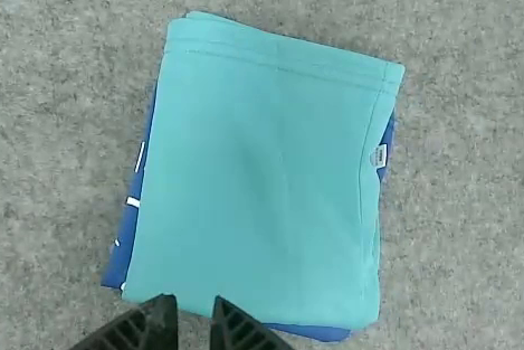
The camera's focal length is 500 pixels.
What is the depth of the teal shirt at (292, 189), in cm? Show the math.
Physical size ≈ 14.4 cm
Endpoints: (139, 149), (379, 212)
Size in the image = √((379 - 139)² + (212 - 149)²) = 248 px
Distance = focal length × physical size / size in the image = 500 × 14.4 / 248 = 29.0 cm
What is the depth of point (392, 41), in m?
0.363
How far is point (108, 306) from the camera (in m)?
0.304
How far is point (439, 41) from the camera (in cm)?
37.2
